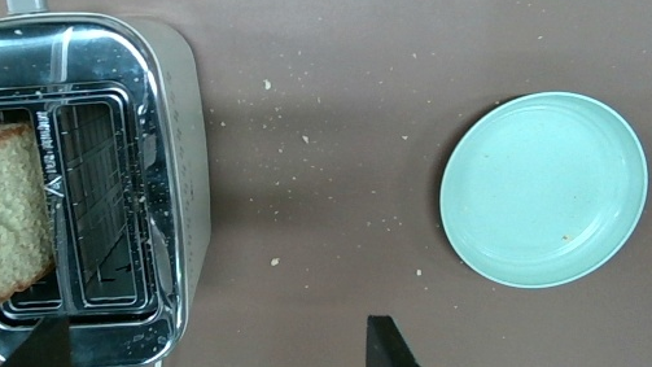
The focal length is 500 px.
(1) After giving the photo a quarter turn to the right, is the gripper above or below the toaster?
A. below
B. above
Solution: A
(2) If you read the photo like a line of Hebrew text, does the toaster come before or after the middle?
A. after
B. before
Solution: A
